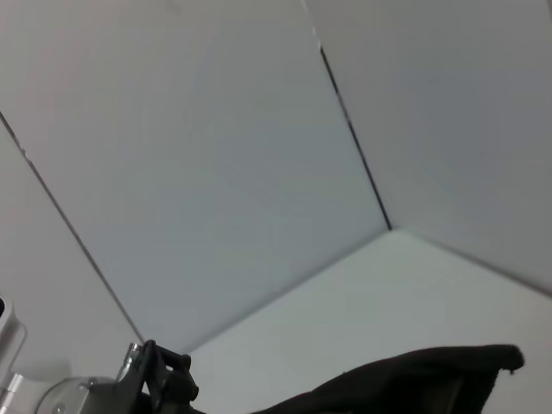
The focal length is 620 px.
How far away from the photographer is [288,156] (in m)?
0.873

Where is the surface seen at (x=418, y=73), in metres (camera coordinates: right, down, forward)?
(0.158, -0.147, 0.692)

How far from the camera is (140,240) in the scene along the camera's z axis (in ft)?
2.702

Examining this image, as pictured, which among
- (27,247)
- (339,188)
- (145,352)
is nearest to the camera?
(145,352)

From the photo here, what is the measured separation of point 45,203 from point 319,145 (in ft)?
1.215

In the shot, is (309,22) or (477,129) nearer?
(477,129)

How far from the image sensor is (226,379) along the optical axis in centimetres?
79.1

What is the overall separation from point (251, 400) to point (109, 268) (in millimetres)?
252

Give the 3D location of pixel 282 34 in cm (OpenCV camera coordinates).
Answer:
(0.8, -22.9, 83.4)

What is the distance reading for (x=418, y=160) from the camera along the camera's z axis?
2.586 ft

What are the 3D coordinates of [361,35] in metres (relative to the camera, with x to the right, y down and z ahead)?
(0.103, -0.207, 0.756)

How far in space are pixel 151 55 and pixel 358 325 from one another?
0.422 meters

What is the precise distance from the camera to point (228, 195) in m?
0.854

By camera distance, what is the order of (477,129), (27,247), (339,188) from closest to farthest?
1. (477,129)
2. (27,247)
3. (339,188)

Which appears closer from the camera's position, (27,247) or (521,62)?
(521,62)

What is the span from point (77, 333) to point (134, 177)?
218 mm

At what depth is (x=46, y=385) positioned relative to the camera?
16.96 inches

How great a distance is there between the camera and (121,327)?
2.757 ft

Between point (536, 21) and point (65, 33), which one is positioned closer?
point (536, 21)

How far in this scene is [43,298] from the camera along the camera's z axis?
0.797 m

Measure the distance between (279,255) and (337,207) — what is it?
0.371 feet

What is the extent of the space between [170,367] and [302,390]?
1.278ft

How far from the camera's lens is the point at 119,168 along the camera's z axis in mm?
793
